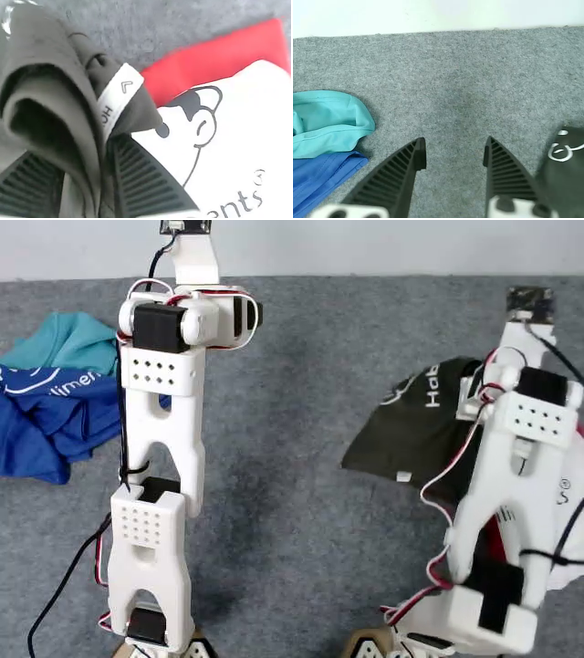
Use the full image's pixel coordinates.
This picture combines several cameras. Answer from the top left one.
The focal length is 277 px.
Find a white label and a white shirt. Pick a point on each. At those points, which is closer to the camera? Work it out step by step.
White label: pixel (115, 94), depth ≈ 12.1 cm
White shirt: pixel (233, 143), depth ≈ 19.1 cm
Comparison: 12.1 < 19.1
Answer: white label
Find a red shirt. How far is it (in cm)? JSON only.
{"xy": [214, 55], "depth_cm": 22.2}
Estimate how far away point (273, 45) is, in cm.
22.3
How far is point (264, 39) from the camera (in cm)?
22.4
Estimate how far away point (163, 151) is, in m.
0.176
